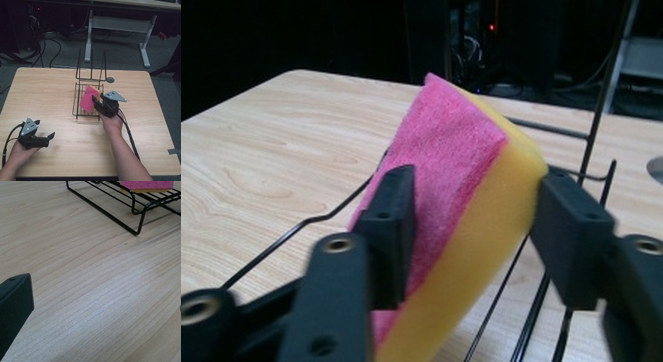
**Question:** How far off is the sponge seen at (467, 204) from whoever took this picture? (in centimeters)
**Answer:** 9.3

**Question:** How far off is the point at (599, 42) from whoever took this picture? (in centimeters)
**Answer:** 153.0

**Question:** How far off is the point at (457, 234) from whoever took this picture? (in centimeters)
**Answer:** 9.4

